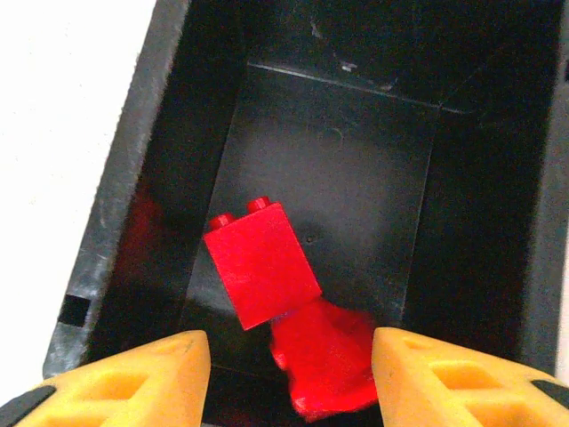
**Question:** Looking at this wrist-camera photo, should the end effector go up or down to be pointed right at the black bin seen at (338, 151)?
a. down
b. up
**Answer:** b. up

**Question:** What advance is still needed to bring the fingertips level with the black bin seen at (338, 151)?
a. 9.4 centimetres
b. 16.8 centimetres
**Answer:** a. 9.4 centimetres

**Question:** The black bin seen at (338, 151) sits on which side of the fingers, left or right?
a. right
b. left
**Answer:** a. right

